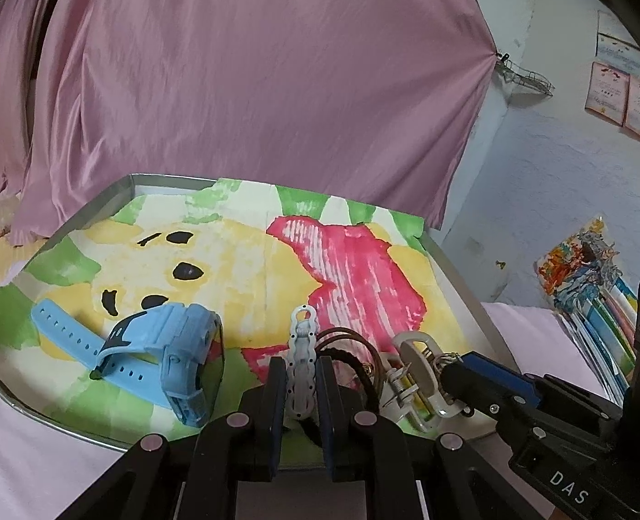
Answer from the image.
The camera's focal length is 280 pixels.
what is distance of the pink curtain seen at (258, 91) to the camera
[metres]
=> The estimated depth of the pink curtain seen at (258, 91) from the camera is 0.707 m.
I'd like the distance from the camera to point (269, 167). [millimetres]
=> The distance from the camera to point (269, 167) is 848 mm.
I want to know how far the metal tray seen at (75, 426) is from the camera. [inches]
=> Along the camera's viewing axis, the metal tray seen at (75, 426) is 3.0 in out.
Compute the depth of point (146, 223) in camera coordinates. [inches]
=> Point (146, 223) sits 8.7 in from the camera.
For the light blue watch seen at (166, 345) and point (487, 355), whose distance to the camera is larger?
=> Comparing the light blue watch seen at (166, 345) with point (487, 355), the object at greater depth is point (487, 355).
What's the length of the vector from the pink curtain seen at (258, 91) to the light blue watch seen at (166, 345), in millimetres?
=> Taking depth into account, the pink curtain seen at (258, 91) and the light blue watch seen at (166, 345) are 829 mm apart.
